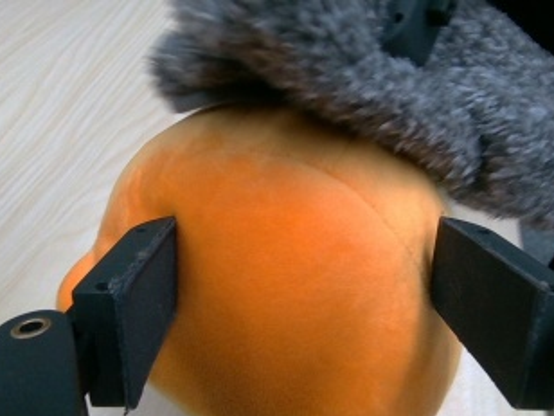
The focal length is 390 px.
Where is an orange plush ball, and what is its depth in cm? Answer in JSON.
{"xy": [310, 346], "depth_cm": 8.4}
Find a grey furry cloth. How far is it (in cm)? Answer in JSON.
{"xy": [495, 116], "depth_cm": 11.5}
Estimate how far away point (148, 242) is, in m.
0.081
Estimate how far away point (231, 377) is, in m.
0.089
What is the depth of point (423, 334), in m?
0.088
